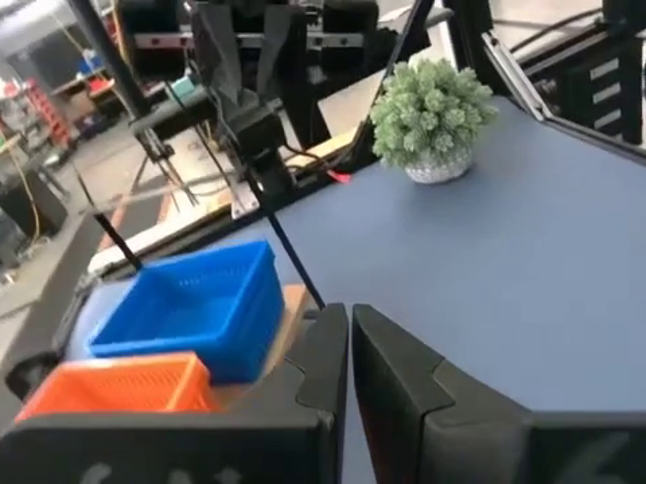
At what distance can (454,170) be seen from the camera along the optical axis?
1.811 ft

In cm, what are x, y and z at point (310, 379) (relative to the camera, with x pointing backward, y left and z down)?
(-6.5, 0.2, 2.1)

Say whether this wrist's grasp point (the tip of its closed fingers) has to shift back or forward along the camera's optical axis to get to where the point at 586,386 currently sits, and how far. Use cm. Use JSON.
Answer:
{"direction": "forward", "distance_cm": 21.7}

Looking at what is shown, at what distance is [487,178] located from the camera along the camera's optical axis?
22.83 inches

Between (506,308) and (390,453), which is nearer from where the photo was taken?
(390,453)

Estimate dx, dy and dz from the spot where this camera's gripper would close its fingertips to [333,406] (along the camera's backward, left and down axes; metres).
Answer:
(0.051, 0.005, 0.002)

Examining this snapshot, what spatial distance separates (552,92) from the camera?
743 millimetres

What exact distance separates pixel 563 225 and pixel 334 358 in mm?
471

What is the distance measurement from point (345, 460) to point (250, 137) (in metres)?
0.439

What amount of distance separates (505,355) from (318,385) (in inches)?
13.85

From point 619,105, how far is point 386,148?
0.523 m

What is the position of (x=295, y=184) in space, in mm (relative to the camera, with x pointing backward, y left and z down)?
(-713, 46, -93)

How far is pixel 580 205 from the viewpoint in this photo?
48.1 cm

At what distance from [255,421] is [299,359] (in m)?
0.039

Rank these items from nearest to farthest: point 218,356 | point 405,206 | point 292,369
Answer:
point 292,369 < point 218,356 < point 405,206

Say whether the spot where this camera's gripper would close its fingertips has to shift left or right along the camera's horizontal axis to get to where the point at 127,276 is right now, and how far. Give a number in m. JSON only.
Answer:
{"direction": "left", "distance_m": 0.337}

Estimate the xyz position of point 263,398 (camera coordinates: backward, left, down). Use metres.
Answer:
(-0.060, 0.008, 0.022)

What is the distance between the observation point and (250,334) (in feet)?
1.340

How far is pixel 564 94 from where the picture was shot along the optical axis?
75.0 cm

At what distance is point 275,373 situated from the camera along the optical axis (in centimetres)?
6.8

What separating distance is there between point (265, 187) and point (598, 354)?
0.493 m

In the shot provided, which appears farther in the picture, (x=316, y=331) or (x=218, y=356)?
(x=218, y=356)

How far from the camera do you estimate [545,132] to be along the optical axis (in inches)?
24.03

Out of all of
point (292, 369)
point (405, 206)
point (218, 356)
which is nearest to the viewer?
point (292, 369)

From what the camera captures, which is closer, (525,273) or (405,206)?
(525,273)

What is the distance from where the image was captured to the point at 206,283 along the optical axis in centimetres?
49.9

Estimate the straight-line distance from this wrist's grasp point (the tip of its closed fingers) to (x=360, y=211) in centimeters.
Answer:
52.9
